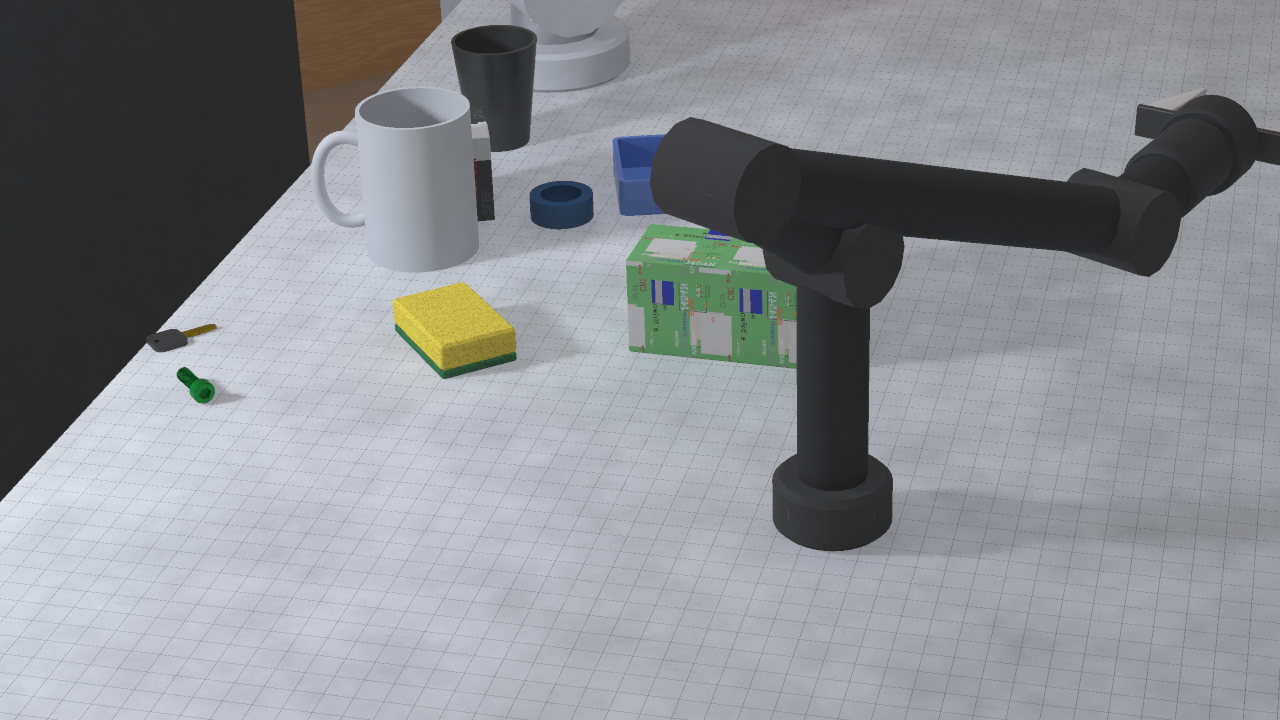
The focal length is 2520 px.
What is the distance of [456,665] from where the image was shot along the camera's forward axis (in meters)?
1.410

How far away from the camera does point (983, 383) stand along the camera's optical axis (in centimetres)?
168.4

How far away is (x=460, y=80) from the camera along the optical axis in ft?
6.712

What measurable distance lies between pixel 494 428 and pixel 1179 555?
450mm

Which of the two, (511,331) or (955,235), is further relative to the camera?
(511,331)

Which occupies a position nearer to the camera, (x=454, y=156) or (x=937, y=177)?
(x=937, y=177)

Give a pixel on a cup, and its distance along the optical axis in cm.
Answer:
(499, 79), 202.6 cm

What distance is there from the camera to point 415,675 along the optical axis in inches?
55.21

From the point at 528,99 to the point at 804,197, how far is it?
72.2 cm

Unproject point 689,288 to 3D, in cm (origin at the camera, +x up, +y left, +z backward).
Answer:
(4.8, -3.3, -170.5)

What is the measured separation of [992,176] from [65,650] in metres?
0.603

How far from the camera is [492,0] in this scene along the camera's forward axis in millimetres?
2392

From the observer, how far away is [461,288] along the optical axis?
1780 mm

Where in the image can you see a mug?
[410,178]

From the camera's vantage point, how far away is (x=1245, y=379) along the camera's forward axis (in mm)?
1678

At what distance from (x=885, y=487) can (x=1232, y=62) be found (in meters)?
0.848

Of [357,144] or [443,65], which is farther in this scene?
[443,65]

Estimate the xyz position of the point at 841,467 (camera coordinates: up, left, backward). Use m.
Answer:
(-0.064, -0.119, -1.490)

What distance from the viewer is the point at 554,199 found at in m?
1.956
